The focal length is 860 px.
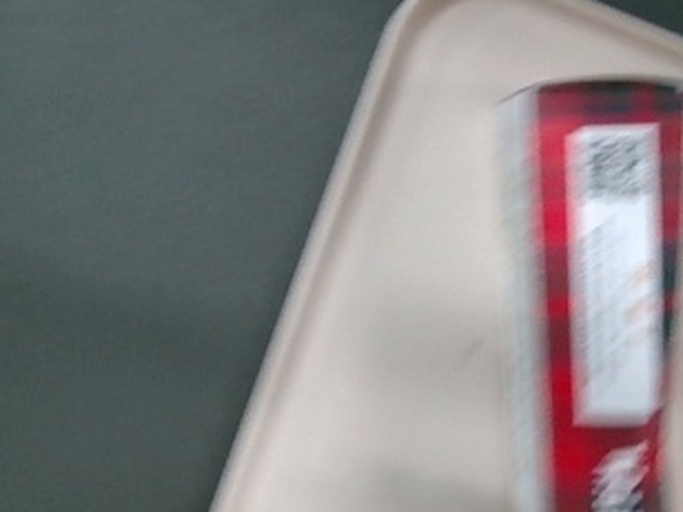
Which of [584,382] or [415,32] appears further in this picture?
[415,32]

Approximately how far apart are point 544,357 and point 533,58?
0.467 feet

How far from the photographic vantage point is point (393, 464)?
0.326 meters

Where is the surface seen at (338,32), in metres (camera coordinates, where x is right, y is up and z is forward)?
(0.000, 0.079, 0.307)

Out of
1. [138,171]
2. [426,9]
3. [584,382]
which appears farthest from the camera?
[138,171]

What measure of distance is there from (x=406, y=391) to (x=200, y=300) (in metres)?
0.084

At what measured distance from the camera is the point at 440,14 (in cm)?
30.0

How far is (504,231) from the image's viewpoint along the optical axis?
31.0cm

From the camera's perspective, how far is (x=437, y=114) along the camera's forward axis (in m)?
0.306

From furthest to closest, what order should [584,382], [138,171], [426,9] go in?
[138,171] → [426,9] → [584,382]

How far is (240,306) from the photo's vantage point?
1.065ft

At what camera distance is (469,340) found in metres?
0.316

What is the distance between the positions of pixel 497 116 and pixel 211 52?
0.104 m

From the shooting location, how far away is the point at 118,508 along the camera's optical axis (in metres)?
0.340

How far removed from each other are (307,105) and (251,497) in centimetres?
15.0

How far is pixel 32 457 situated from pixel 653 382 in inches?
9.71

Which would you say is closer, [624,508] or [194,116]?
[624,508]

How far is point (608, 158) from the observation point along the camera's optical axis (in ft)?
0.612

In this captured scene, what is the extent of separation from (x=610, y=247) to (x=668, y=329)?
24 mm

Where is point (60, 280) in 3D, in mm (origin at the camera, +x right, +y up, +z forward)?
(-102, -9, 330)

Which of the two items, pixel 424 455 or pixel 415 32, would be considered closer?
pixel 415 32

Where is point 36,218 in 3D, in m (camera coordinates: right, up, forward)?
(-0.110, 0.013, 0.328)

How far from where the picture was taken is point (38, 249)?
1.080ft
